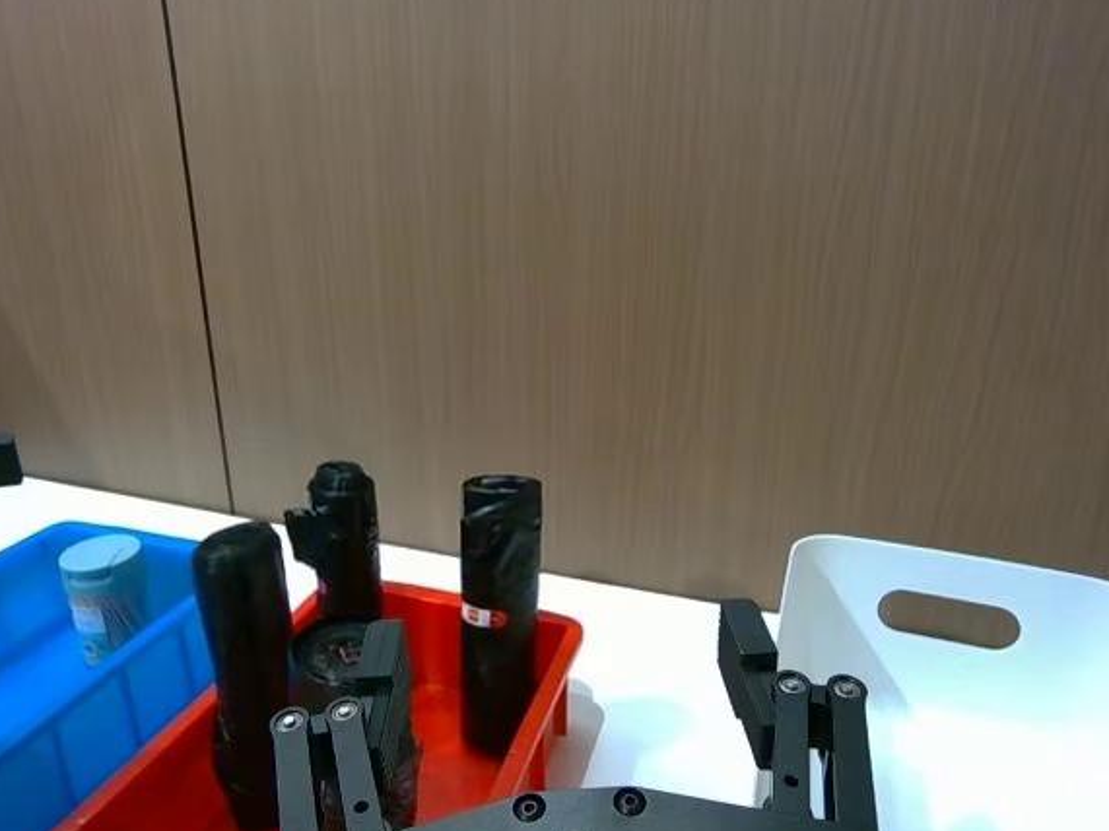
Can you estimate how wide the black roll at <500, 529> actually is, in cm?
approximately 4.1 cm
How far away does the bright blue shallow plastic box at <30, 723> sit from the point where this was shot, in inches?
approximately 14.9 in
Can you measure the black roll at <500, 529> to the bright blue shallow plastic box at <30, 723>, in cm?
approximately 25.3 cm
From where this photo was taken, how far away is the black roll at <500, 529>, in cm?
approximately 41.8 cm
